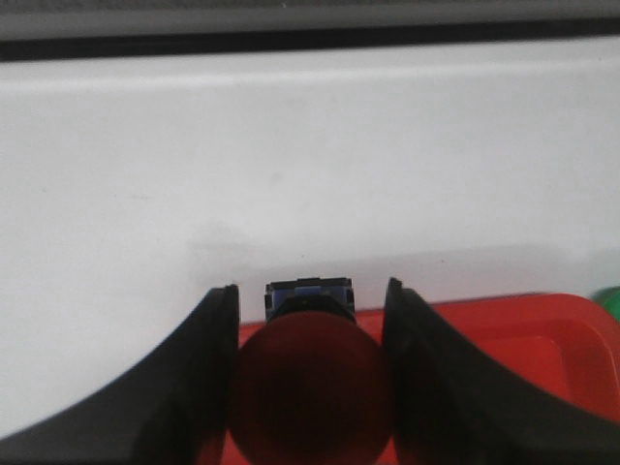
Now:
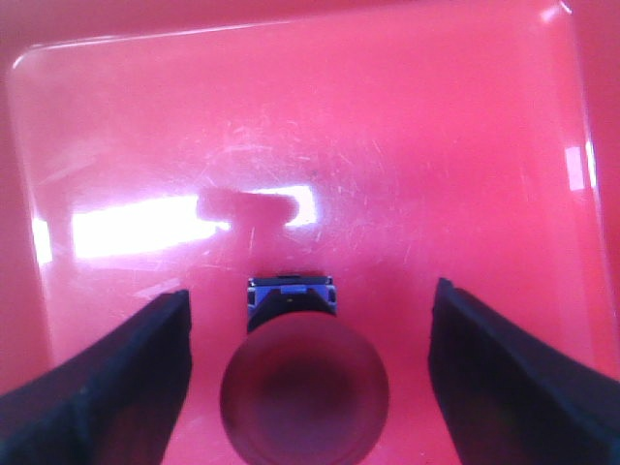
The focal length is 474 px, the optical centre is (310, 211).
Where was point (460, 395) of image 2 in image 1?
on the gripper
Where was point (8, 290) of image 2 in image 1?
out of view
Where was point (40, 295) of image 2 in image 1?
out of view
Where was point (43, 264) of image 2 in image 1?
out of view
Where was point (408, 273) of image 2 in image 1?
out of view
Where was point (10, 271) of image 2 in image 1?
out of view
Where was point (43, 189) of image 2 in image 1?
out of view
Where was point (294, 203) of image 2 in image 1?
out of view
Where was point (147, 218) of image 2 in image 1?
out of view
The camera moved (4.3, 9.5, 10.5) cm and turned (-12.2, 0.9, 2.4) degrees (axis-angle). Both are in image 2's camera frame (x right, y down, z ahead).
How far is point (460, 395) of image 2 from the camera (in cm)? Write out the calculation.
Match in image 1: it moves with the camera, so can't triangulate
Depth ≈ 9.9 cm
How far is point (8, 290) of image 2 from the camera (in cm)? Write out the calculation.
Match in image 1: out of view, so can't triangulate
Depth ≈ 16.1 cm
